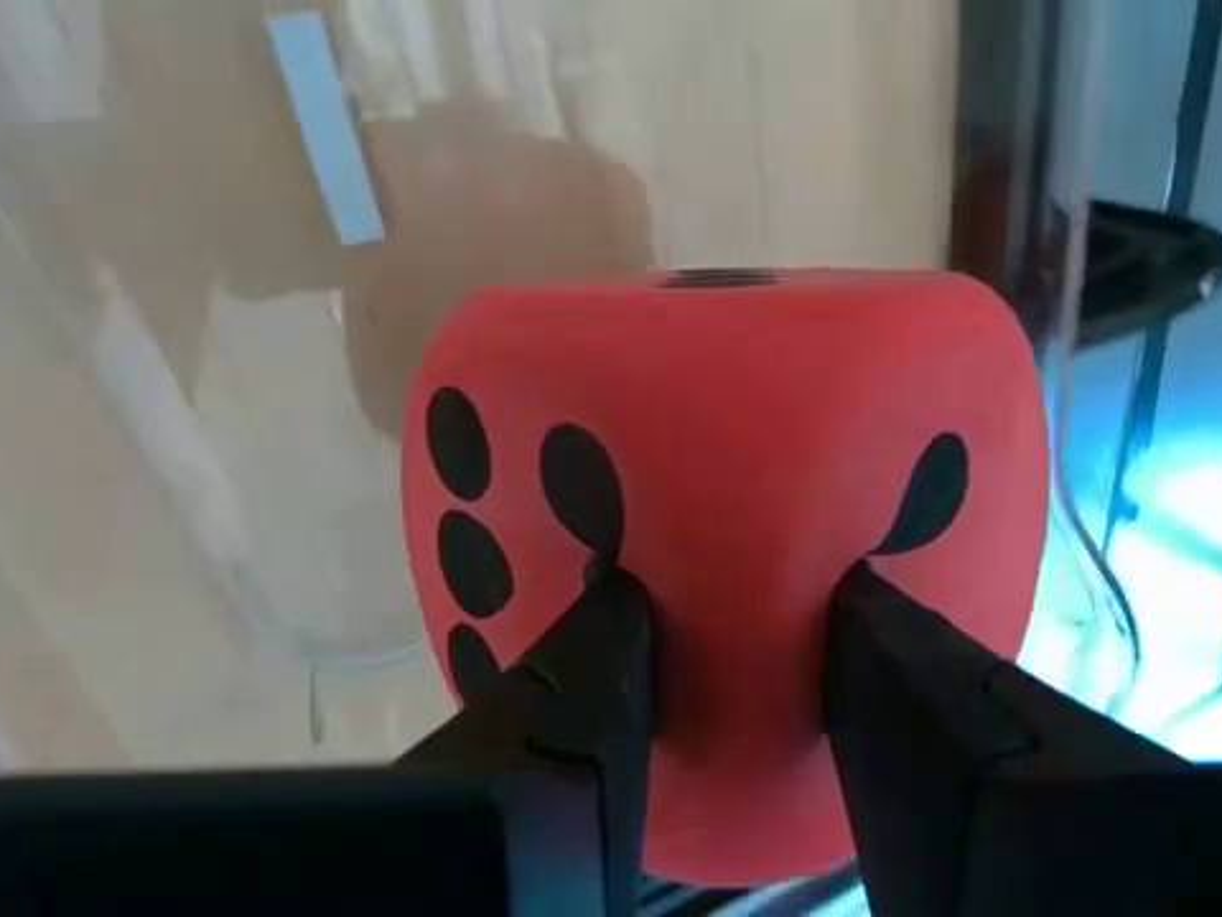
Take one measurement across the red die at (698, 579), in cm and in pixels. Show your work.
Actual span: about 10.4 cm
Edges: (416, 579), (1037, 579)
Span in the image = 1037 - 416 = 621 px
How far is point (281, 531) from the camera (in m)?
0.19
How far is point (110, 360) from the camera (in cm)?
15.8
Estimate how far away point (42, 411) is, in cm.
15.7
